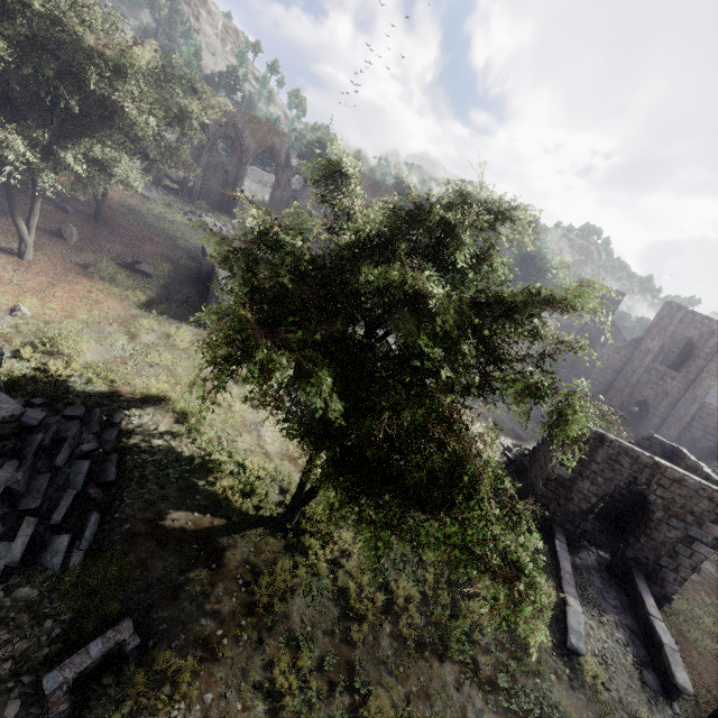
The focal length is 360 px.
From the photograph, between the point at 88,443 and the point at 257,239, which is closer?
the point at 257,239

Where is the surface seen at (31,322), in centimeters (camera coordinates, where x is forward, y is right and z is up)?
(1248, -1137, 127)

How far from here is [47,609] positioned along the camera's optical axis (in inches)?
263

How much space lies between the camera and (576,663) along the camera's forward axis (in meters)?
10.1

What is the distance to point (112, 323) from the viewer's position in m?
14.7

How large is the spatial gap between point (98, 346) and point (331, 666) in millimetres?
12738

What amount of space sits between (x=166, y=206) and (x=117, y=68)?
18768mm

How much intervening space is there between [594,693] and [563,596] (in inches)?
96.9

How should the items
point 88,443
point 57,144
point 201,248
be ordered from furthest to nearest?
point 201,248 → point 57,144 → point 88,443

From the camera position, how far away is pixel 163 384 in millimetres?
12727

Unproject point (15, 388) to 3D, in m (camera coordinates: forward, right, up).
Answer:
(10.32, -9.88, -0.85)

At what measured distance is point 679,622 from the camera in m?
14.9

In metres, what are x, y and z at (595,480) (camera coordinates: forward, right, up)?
(14.92, 9.82, -5.06)

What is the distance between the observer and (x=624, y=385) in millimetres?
31156

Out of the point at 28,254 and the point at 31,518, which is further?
the point at 28,254

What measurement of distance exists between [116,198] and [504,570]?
3166 centimetres

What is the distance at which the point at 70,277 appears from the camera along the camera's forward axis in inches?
619

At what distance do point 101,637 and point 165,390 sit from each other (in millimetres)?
8007

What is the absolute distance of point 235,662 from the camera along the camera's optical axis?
717 centimetres

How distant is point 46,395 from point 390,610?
38.2 feet

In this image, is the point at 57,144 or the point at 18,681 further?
the point at 57,144

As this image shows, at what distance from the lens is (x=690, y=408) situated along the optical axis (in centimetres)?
2955

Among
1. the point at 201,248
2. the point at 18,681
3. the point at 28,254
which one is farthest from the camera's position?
the point at 201,248
